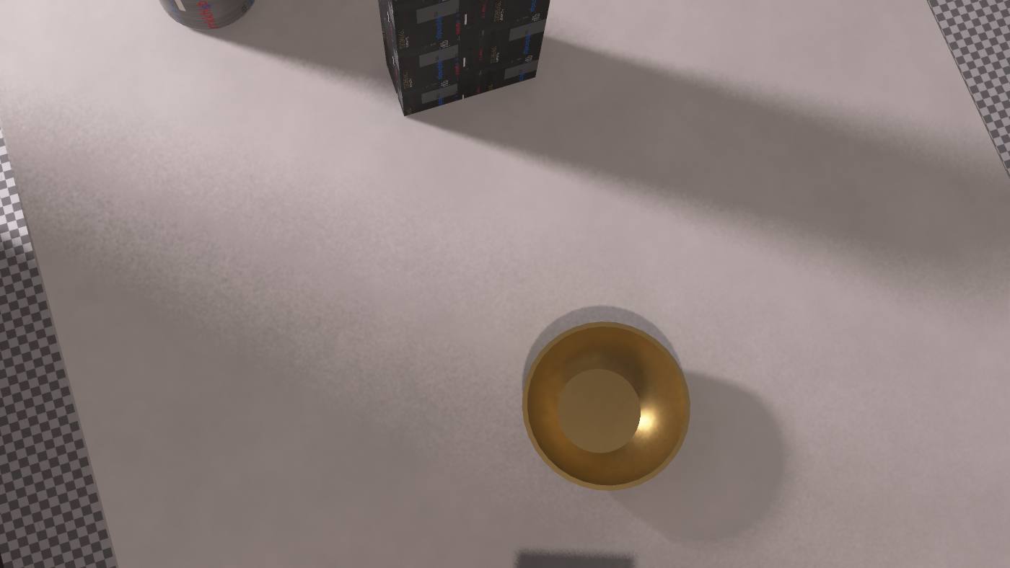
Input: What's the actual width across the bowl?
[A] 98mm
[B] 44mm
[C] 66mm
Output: [A] 98mm
